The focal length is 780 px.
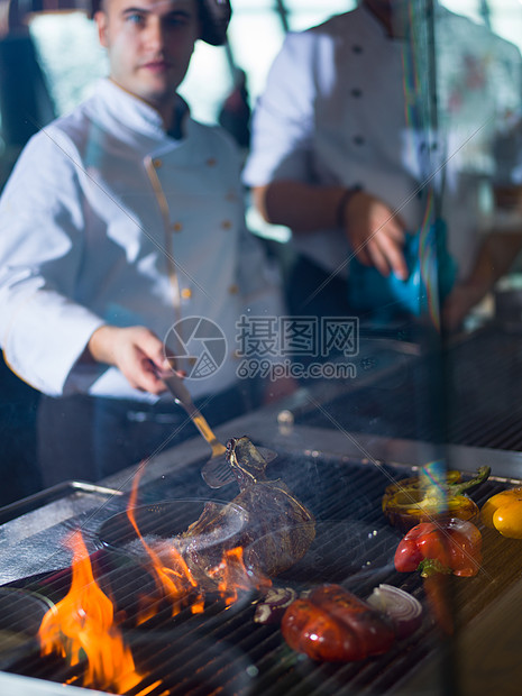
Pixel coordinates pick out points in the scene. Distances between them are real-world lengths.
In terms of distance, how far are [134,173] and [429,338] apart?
1.80 ft

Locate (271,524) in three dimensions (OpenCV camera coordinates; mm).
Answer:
(10, 180, 792)

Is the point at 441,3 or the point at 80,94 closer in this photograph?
the point at 80,94

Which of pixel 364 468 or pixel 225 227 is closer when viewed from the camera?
pixel 364 468

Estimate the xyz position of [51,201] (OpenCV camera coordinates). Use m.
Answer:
(-0.28, -0.20, 1.06)

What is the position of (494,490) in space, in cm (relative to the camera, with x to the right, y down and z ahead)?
(29, 18, 97)

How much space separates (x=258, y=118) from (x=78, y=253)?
549mm

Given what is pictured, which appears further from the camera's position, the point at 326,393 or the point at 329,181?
the point at 329,181

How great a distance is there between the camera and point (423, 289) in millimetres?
1294

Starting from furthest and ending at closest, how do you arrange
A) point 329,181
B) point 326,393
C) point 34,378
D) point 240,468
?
point 329,181 → point 326,393 → point 34,378 → point 240,468

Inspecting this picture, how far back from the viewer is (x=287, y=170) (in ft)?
5.08

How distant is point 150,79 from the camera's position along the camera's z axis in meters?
1.12

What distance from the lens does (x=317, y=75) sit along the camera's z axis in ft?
5.14

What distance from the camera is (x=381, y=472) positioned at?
3.48 ft

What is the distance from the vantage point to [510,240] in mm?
2361

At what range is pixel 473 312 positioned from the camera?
6.47ft

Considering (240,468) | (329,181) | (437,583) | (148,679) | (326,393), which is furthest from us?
(329,181)

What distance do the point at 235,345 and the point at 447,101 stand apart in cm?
129

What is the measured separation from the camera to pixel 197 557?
776 mm

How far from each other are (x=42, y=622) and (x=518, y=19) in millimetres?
1773

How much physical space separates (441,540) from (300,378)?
52 centimetres

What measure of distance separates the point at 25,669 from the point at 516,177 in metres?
2.14

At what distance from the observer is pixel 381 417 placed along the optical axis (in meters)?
1.27
